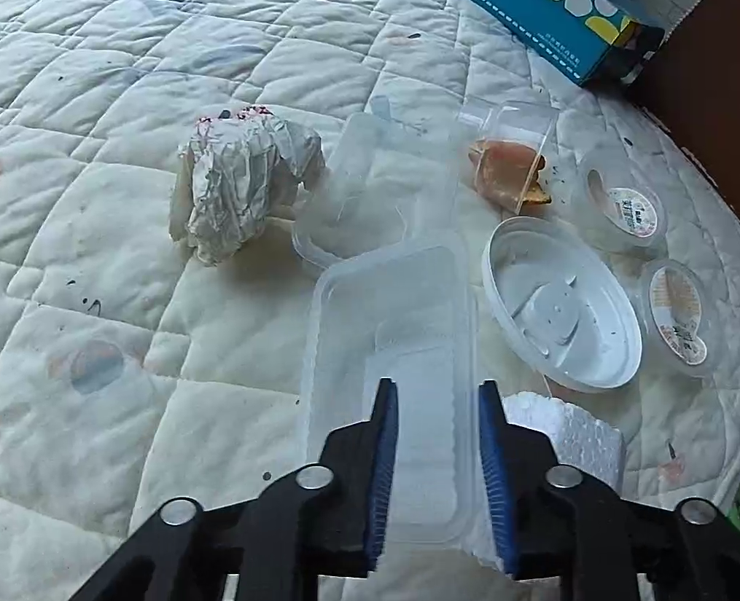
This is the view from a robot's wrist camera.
[request] Is the white foam block at (569, 435) less than 60 mm from the camera?
[A] Yes [B] No
[reply] B
[request] What is the depth value of the round white lid at (562, 311)?
[A] 204 mm [B] 96 mm
[reply] A
[request] Please verify whether the lens is less than 140 mm from the point at (651, 403).
[A] No [B] Yes
[reply] A
[request] Estimate depth: the crumpled paper wad at (238, 187).
[A] 150 mm [B] 66 mm [C] 99 mm [D] 43 mm
[reply] A
